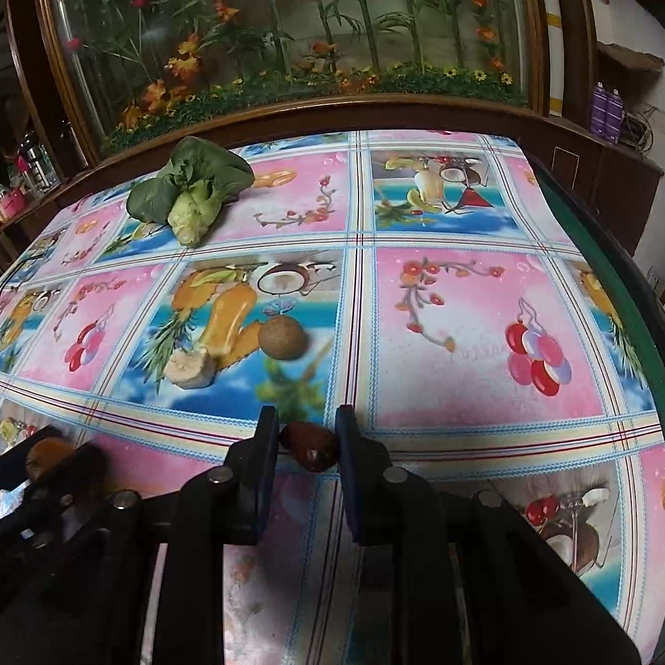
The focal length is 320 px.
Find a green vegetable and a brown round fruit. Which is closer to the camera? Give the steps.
Green vegetable: pixel (204, 176), depth ≈ 24.3 cm
Brown round fruit: pixel (283, 340), depth ≈ 14.4 cm
Comparison: 14.4 < 24.3
Closer to the camera: brown round fruit
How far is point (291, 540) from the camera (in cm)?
10.1
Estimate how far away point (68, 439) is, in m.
0.142
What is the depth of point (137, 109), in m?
0.883
